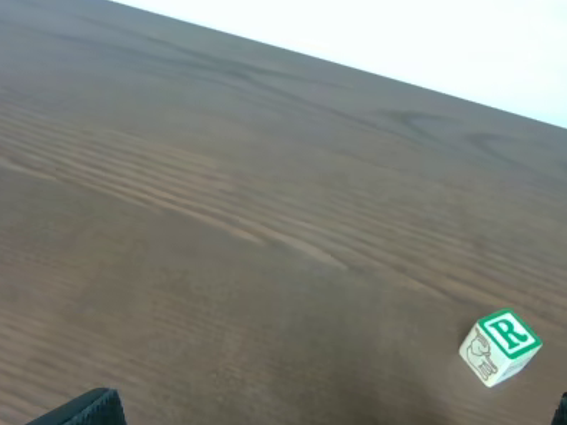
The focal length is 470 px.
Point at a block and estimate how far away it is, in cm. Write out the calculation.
Position in the image: (500, 345)
Edges: (473, 369), (523, 323)
Size in the image = sqrt((523 - 473)**2 + (369 - 323)**2) = 68 px
Real size ~ 4.1 cm
Depth = focal length * real size / size in the image = 470 * 4.1 / 68 = 28.3 cm
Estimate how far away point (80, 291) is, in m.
0.275
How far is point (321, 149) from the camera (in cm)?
43.5
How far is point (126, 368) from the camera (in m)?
0.246
